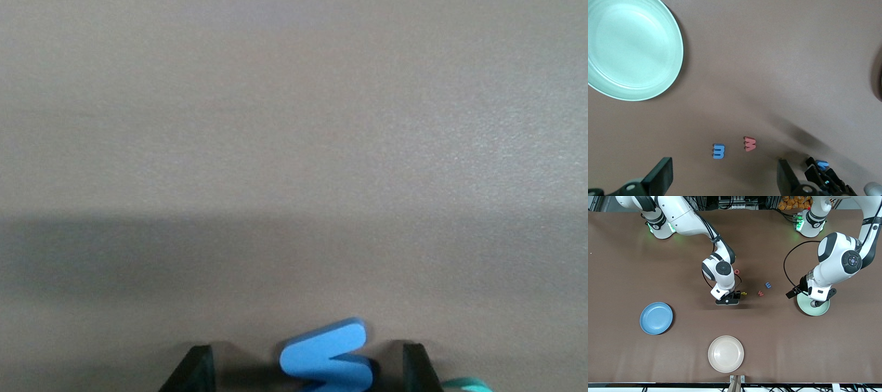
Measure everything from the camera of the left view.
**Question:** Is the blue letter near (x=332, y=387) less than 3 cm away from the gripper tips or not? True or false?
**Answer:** True.

